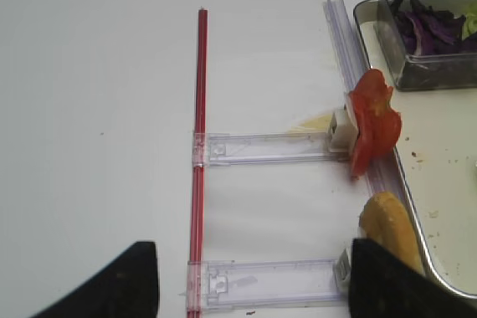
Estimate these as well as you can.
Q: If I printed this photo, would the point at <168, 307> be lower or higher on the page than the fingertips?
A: Lower.
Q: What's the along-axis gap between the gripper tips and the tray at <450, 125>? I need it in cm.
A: Approx. 30.4 centimeters.
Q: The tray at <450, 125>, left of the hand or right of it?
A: Right.
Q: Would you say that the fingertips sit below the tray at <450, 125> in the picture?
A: Yes.
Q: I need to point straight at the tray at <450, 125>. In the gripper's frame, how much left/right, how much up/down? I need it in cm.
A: Right: 20.4 centimeters, down: 3.8 centimeters.
